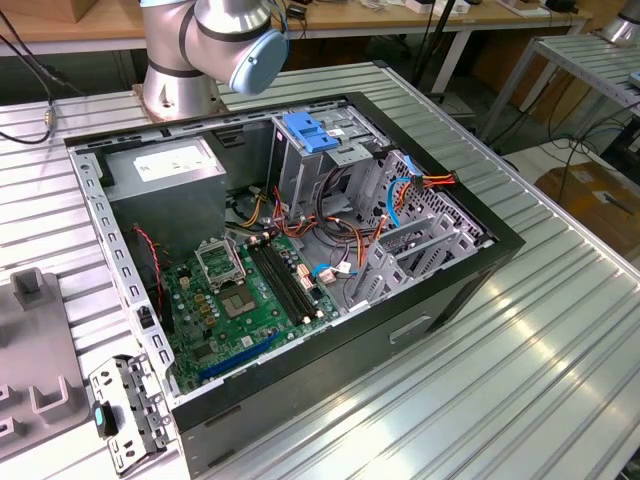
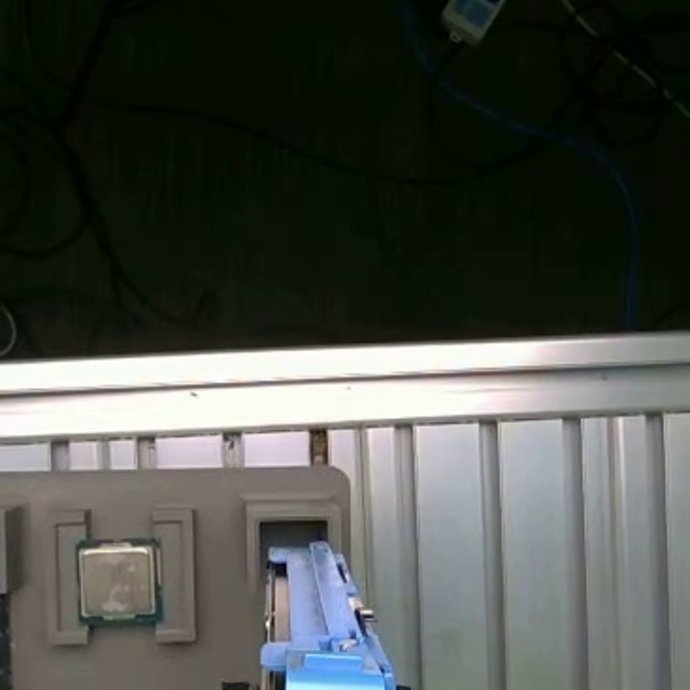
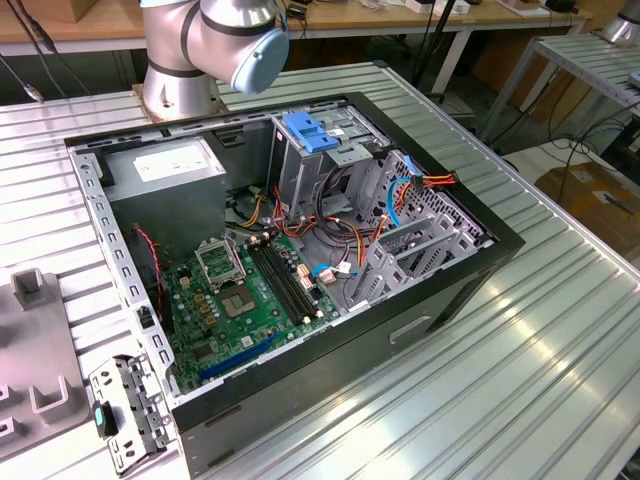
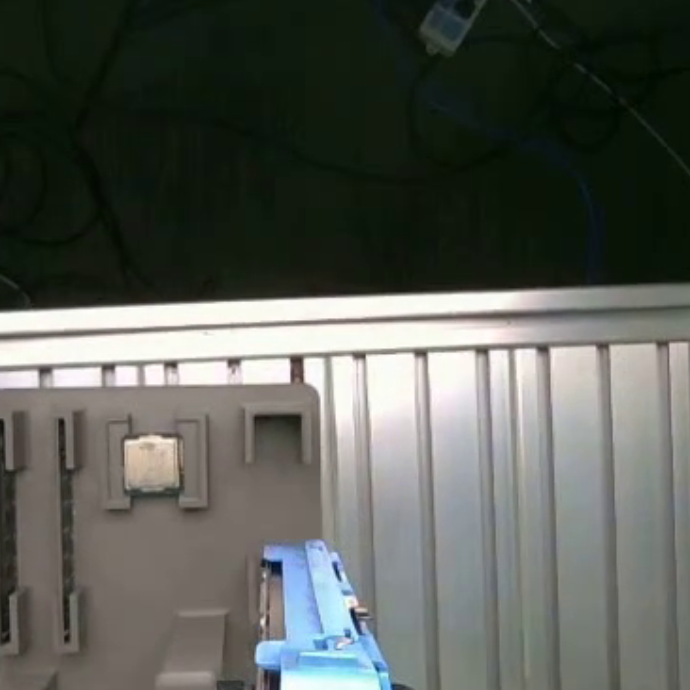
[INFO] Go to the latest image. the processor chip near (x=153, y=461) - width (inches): 1.4
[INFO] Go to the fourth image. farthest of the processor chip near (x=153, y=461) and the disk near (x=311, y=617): processor chip
